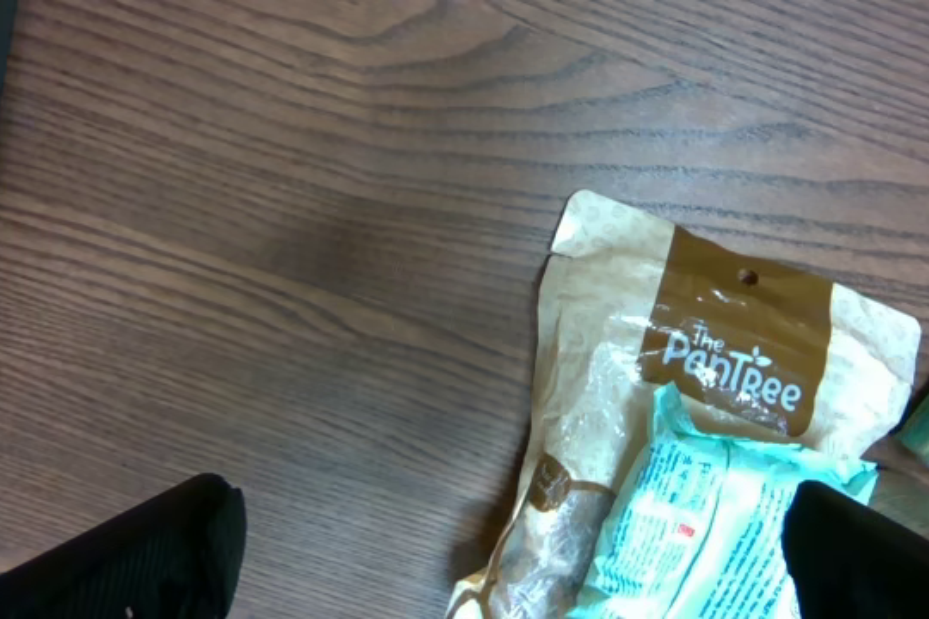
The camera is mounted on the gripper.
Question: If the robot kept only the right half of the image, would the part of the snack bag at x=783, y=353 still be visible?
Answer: Yes

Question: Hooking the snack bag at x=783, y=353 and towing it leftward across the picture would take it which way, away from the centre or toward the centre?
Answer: Toward the centre

